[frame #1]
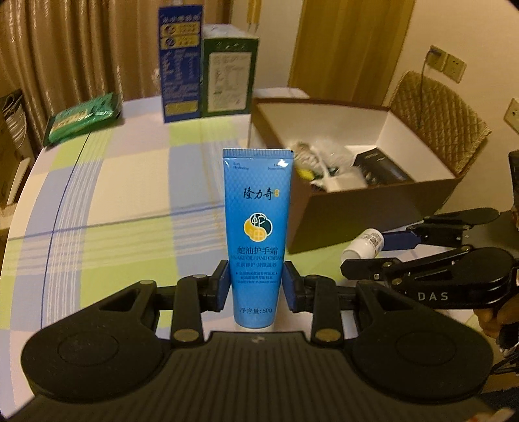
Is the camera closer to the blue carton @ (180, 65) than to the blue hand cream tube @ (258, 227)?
no
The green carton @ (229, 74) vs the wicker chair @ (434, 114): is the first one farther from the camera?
no
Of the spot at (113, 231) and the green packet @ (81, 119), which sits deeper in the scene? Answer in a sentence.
Between the green packet @ (81, 119) and the spot at (113, 231), the one that lies farther from the camera is the green packet @ (81, 119).
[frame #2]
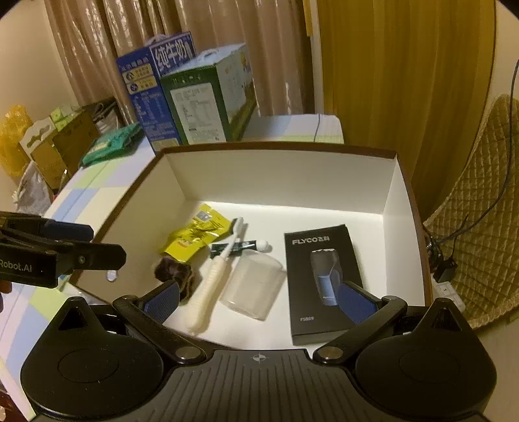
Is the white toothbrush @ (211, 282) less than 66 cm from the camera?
yes
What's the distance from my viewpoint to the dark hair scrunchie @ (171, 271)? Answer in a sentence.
From the lens, the dark hair scrunchie @ (171, 271) is about 29.4 cm away.
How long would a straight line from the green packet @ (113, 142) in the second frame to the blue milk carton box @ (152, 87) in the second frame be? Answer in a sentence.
From the green packet @ (113, 142) in the second frame to the blue milk carton box @ (152, 87) in the second frame it is 27.5 cm.
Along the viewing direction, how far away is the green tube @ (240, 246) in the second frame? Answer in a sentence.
The distance between the lens and the green tube @ (240, 246) in the second frame is 32.6 cm.
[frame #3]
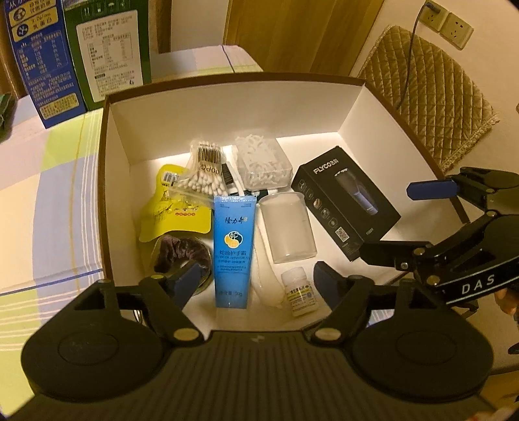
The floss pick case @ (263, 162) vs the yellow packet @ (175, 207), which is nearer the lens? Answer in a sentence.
Between the yellow packet @ (175, 207) and the floss pick case @ (263, 162), the nearer to the camera turns out to be the yellow packet.
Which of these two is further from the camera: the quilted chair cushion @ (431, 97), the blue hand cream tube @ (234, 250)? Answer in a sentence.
Measured from the camera, the farther of the quilted chair cushion @ (431, 97) and the blue hand cream tube @ (234, 250) is the quilted chair cushion.
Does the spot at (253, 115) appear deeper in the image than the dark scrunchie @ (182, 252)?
yes
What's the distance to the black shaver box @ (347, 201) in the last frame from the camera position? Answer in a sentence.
The scene depth at the black shaver box @ (347, 201) in the last frame is 26.2 cm.
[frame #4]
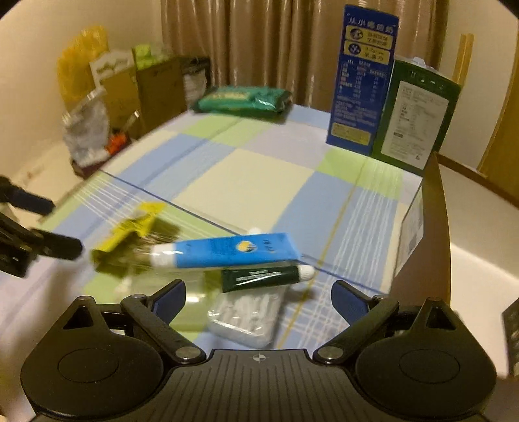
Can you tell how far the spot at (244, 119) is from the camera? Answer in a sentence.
The z-distance from the camera to the spot at (244, 119) is 50.6 cm.
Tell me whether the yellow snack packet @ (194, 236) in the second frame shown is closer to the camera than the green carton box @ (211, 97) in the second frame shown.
yes
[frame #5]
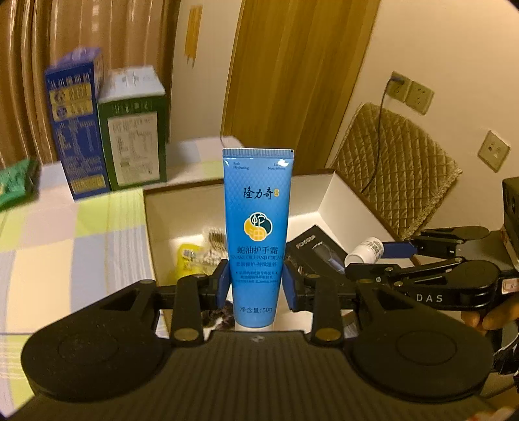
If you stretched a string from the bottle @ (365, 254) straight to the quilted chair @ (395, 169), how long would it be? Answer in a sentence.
The bottle @ (365, 254) and the quilted chair @ (395, 169) sit about 58.1 cm from each other.
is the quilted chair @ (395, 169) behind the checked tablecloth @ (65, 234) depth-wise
yes
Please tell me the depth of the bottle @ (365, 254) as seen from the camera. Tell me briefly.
The bottle @ (365, 254) appears at a camera distance of 21.4 cm.
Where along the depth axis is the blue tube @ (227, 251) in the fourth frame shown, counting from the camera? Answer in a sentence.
The estimated depth of the blue tube @ (227, 251) in the fourth frame shown from the camera is 21.9 cm.
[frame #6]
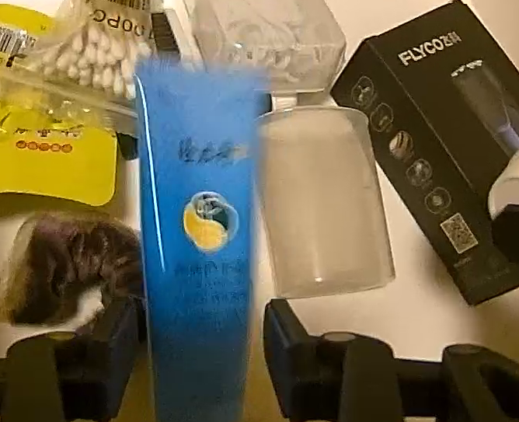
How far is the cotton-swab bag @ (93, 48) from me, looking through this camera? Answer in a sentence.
The estimated depth of the cotton-swab bag @ (93, 48) from the camera is 21.0 cm.
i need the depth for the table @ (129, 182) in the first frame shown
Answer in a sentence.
The z-distance from the camera to the table @ (129, 182) in the first frame shown is 38.5 cm.
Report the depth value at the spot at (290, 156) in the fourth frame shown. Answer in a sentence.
The distance between the lens and the spot at (290, 156) in the fourth frame shown is 40.3 cm.
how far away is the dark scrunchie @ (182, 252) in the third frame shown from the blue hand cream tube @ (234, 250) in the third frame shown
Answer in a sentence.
The estimated distance from the dark scrunchie @ (182, 252) in the third frame shown to the blue hand cream tube @ (234, 250) in the third frame shown is 5.0 cm.
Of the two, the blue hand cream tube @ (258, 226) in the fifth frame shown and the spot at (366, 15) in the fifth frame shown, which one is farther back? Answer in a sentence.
Seen from the camera, of the blue hand cream tube @ (258, 226) in the fifth frame shown and the spot at (366, 15) in the fifth frame shown the further one is the spot at (366, 15) in the fifth frame shown.
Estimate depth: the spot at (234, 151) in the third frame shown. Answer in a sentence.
The spot at (234, 151) in the third frame shown appears at a camera distance of 32.1 cm.
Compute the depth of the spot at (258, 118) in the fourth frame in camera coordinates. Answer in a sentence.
In camera coordinates, the spot at (258, 118) in the fourth frame has a depth of 51.4 cm.
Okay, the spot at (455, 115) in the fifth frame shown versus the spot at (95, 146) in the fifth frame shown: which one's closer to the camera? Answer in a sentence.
In the depth comparison of the spot at (455, 115) in the fifth frame shown and the spot at (95, 146) in the fifth frame shown, the closer one is the spot at (95, 146) in the fifth frame shown.
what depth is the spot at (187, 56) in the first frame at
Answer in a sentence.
The distance between the lens and the spot at (187, 56) in the first frame is 41.6 cm.
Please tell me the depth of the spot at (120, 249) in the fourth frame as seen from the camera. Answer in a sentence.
Seen from the camera, the spot at (120, 249) in the fourth frame lies at a depth of 23.1 cm.
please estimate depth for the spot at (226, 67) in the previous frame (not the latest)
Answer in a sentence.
The distance between the lens and the spot at (226, 67) in the previous frame (not the latest) is 57.3 cm.
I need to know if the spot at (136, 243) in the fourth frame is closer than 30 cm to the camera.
yes
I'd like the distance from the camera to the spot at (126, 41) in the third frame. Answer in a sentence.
The depth of the spot at (126, 41) in the third frame is 25.2 cm.
